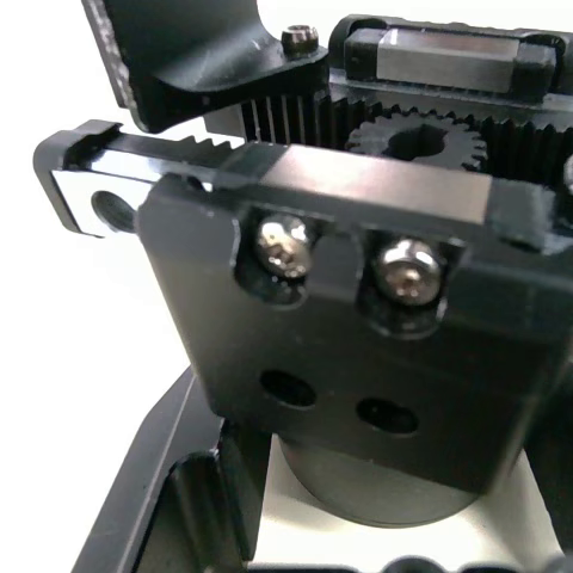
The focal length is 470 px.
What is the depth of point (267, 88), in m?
0.062
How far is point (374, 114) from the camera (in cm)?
6.8
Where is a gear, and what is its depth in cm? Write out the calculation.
Location: (433, 140)
Edge pixels: (360, 127), (485, 147)
Apparent span = sqrt((485 - 360)^2 + (147 - 127)^2) = 127 px
Actual span ≈ 1.5 cm
Distance from the camera = focal length * actual span / apparent span = 470 * 1.5 / 127 = 5.6 cm
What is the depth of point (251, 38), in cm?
6.2
